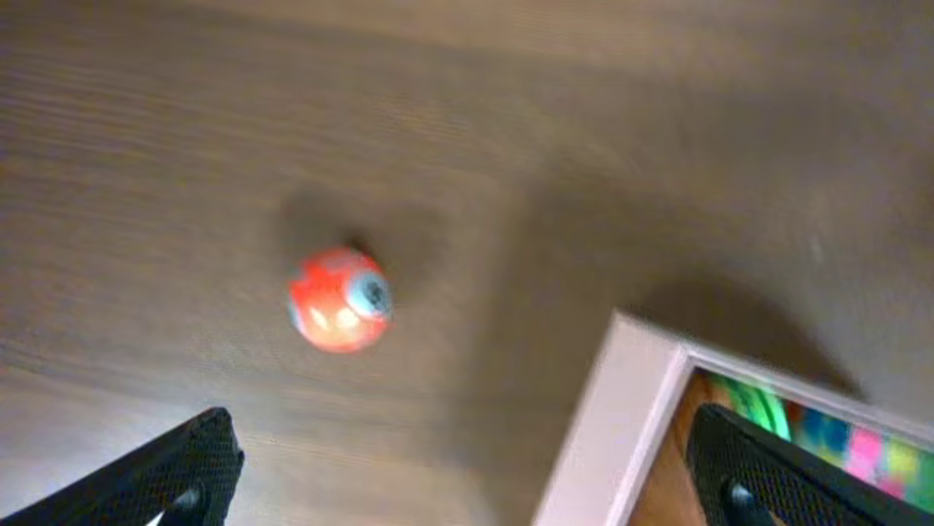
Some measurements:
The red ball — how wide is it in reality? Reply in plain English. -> The real-world width of the red ball is close to 5.5 centimetres.
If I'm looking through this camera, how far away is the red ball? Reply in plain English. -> By my estimate, the red ball is 26.6 centimetres from the camera.
